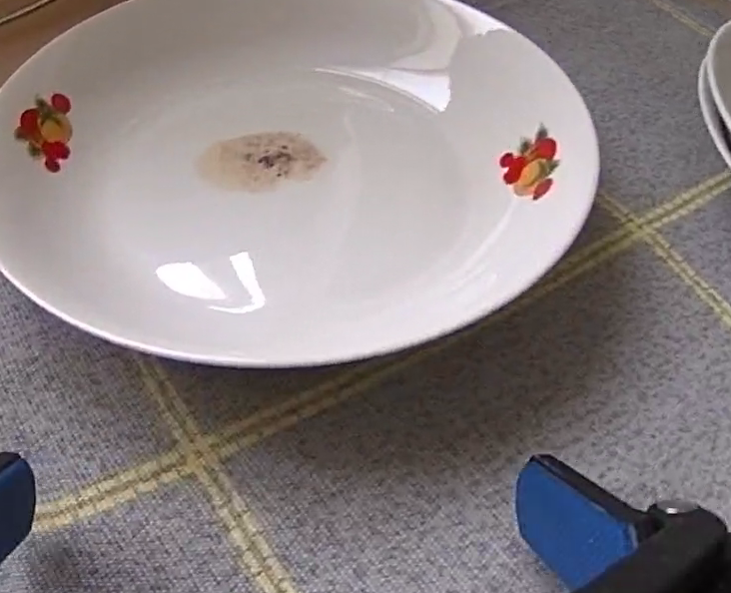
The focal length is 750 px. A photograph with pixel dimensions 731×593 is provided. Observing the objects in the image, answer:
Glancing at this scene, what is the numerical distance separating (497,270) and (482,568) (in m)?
0.07

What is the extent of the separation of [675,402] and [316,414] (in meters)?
0.10

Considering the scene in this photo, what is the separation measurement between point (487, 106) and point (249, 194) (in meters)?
0.08

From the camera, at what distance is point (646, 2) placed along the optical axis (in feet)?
1.10

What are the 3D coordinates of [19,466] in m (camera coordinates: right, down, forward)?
(-0.064, 0.032, 0.126)

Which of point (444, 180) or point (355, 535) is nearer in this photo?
point (355, 535)

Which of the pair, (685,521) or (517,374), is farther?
(517,374)

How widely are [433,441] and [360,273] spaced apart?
5.4cm

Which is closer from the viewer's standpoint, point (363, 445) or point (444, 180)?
point (363, 445)

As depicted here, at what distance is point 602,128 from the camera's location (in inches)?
10.43

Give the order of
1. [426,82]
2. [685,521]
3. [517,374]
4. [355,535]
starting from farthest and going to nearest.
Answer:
[426,82], [517,374], [355,535], [685,521]

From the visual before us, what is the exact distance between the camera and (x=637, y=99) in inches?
10.95

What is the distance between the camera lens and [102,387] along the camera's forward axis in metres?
0.18

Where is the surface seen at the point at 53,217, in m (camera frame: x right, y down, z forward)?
(-0.092, -0.024, 0.207)

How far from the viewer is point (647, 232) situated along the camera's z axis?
0.23 metres

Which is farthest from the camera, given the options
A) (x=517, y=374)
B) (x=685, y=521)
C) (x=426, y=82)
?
(x=426, y=82)

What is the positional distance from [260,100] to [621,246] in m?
0.13

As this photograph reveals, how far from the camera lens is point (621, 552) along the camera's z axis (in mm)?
103

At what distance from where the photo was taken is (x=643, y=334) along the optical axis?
204mm

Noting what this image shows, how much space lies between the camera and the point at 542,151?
0.21 meters

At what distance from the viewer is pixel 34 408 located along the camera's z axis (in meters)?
0.18

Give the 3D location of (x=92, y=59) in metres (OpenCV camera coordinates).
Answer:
(-0.096, -0.085, 0.244)

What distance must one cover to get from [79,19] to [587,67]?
22.8 centimetres
